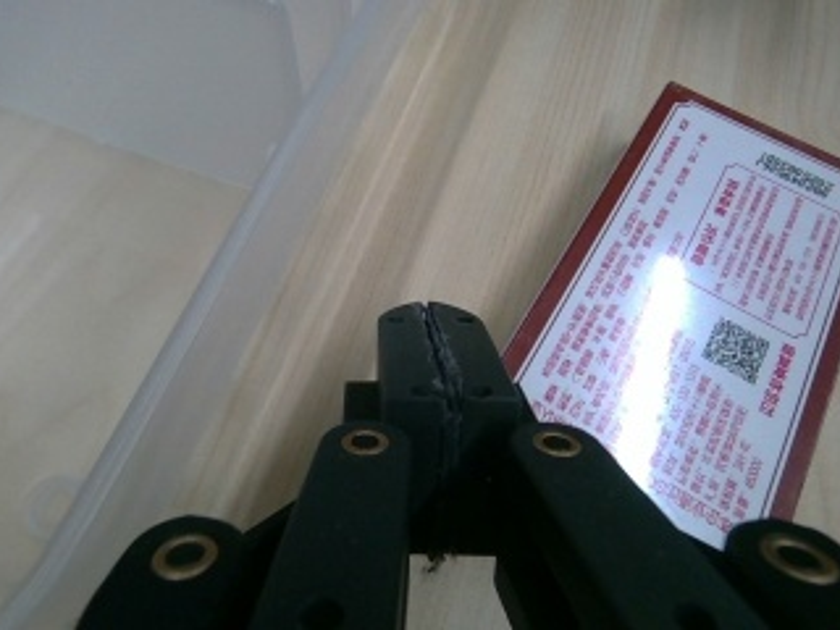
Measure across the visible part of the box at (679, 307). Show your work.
Actual span ≈ 5.8 cm
Edges: (566, 255), (832, 378)
Span in the image = √((832 - 566)² + (378 - 255)²) = 293 px
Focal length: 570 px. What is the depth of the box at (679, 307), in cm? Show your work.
Depth = focal length × actual span / span in the image = 570 × 5.8 / 293 = 11.3 cm
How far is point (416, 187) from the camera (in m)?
0.160
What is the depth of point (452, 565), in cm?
10.9
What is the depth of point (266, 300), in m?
0.142
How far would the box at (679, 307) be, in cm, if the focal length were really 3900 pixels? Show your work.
Depth = focal length × actual span / span in the image = 3900 × 5.8 / 293 = 77.2 cm
